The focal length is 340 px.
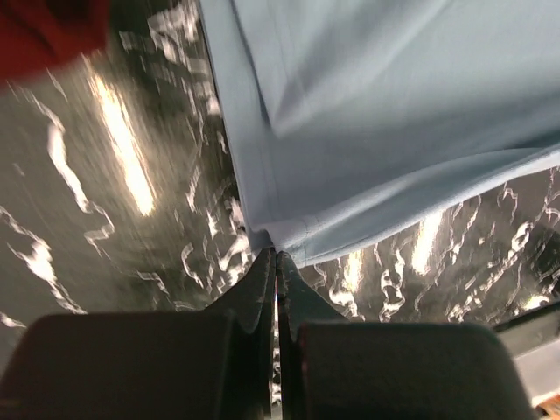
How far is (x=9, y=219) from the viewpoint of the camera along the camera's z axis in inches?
7.02

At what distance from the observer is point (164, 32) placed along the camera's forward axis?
0.502 feet

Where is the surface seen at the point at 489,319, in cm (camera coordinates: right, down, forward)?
(29.8, 15.3, 48.3)

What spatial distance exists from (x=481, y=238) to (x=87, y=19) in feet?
1.207

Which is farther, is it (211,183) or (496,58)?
(496,58)

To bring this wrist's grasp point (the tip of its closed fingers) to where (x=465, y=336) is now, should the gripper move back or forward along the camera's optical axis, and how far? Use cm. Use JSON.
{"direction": "back", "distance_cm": 11.5}

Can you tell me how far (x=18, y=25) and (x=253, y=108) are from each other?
0.352ft

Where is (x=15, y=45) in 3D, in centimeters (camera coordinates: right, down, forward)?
(-8.5, -5.3, 10.8)

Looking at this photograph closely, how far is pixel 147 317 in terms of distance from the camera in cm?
3.8

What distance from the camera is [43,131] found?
160 mm

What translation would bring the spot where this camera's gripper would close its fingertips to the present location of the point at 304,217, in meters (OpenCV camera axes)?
(0.018, -0.016, 0.092)

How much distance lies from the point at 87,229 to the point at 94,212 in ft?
0.044

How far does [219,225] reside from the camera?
0.743ft

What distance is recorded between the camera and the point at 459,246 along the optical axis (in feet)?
1.117

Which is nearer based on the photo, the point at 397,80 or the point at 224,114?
the point at 224,114

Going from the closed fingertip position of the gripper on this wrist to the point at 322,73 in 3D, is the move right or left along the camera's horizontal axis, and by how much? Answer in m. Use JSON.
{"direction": "right", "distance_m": 0.025}

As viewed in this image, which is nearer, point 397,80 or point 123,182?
point 123,182

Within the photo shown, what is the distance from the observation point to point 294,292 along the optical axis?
3.81 inches

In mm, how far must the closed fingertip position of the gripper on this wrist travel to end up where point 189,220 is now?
89

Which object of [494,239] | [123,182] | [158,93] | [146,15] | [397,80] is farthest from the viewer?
[494,239]

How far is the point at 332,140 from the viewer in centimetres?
22.1

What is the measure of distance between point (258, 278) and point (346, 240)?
148mm

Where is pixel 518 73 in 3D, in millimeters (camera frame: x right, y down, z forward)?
(167, -99, 238)

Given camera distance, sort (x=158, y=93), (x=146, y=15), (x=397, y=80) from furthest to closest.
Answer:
(x=397, y=80) > (x=158, y=93) > (x=146, y=15)

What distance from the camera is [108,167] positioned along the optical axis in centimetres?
18.0

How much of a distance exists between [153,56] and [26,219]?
11.1cm

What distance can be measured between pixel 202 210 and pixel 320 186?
82 millimetres
